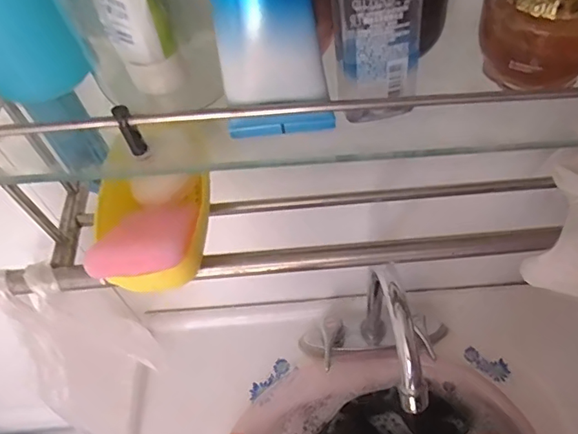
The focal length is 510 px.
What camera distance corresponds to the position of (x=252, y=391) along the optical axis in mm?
621

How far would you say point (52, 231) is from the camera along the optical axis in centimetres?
41.2

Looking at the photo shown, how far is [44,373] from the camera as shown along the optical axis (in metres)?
0.464

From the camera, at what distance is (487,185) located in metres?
0.407

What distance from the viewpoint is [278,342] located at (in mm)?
644

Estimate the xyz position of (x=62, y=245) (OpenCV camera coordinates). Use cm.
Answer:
(-16.4, 2.5, 42.2)

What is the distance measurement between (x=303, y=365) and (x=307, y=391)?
3.2 centimetres

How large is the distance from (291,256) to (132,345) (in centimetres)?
22.7

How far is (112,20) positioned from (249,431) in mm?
464

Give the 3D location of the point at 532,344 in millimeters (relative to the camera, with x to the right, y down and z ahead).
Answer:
(302, 159, 573)

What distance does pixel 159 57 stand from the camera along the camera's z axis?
30.8 centimetres

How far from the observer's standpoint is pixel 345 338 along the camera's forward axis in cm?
63.0

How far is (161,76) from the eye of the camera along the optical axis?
315 millimetres

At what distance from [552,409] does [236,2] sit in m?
0.555

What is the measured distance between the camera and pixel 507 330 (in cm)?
58.9

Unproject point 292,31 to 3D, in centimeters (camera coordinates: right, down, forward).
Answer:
(0.5, -9.2, 27.1)

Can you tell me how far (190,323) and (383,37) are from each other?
18.99 inches
